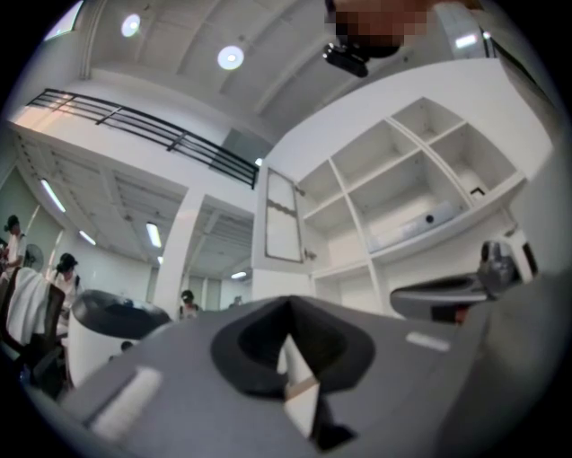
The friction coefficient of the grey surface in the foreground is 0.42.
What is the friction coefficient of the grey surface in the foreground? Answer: The grey surface's friction coefficient is 0.42.
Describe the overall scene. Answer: This is a wide, fisheye view of a bright indoor room with white walls and ceiling lights. A white shelving unit with square compartments stands on the right, and people can be seen in the background on the left. A dark grey surface with part of a gripper fills the foreground.
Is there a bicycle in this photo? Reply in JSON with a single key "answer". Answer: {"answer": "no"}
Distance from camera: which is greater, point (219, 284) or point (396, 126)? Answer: point (219, 284)
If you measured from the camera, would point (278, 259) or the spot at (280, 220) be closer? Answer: point (278, 259)
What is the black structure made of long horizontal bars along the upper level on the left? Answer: It is a railing.
